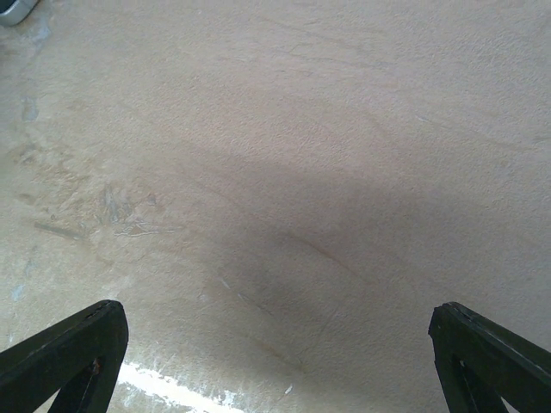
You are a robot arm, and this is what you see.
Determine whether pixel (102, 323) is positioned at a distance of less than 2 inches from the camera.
no
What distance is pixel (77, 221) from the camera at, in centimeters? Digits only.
15.3
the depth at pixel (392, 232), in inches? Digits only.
5.2
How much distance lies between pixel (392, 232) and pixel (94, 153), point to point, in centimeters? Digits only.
13.8
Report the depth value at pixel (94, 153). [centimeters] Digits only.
15.7
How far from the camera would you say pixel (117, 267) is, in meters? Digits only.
0.146
